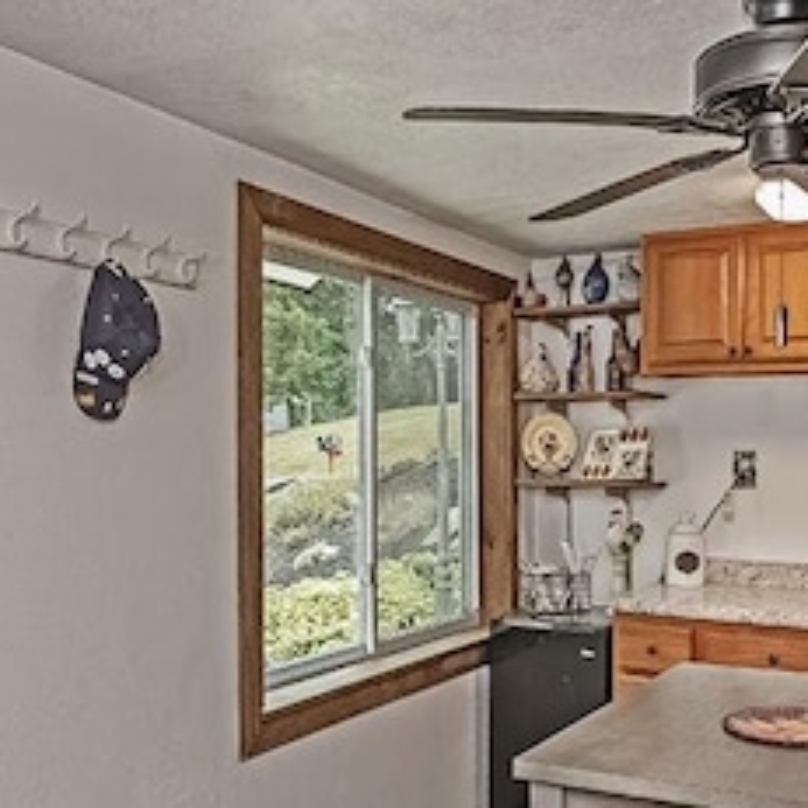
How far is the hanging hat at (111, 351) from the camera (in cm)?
240.0
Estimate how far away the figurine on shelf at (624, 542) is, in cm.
433.6
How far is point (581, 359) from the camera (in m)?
4.38
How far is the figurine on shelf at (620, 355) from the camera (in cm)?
430.9
